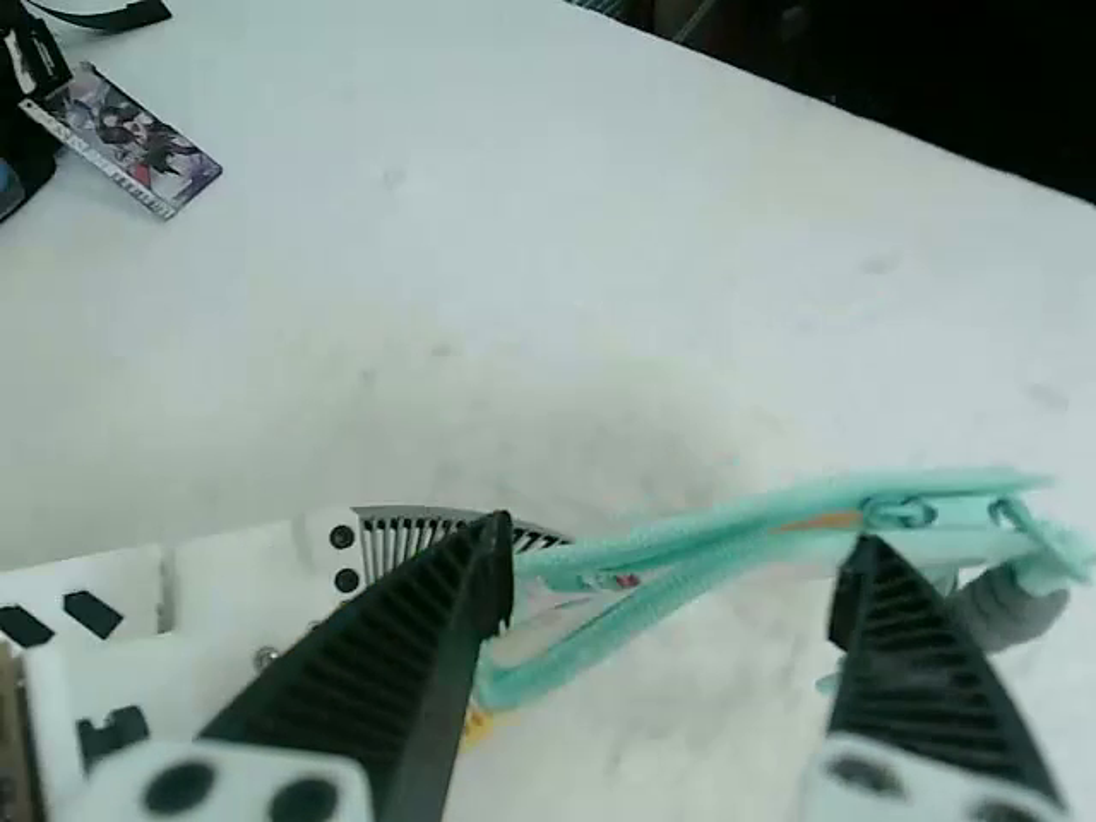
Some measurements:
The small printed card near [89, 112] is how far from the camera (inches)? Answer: It's roughly 17.8 inches from the lens.
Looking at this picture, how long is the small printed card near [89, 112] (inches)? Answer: Somewhere around 3.8 inches.
